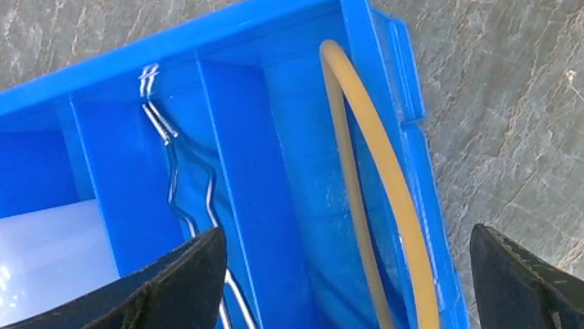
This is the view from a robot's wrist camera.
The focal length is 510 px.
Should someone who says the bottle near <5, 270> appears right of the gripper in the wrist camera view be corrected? yes
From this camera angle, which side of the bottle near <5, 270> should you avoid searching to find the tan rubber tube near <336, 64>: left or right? left
